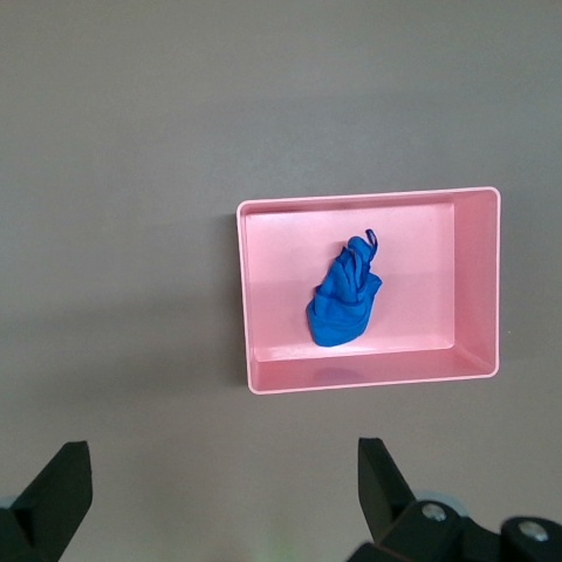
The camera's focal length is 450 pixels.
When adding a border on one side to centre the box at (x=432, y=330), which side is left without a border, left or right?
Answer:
left
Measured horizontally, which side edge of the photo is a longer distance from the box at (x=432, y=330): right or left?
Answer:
left
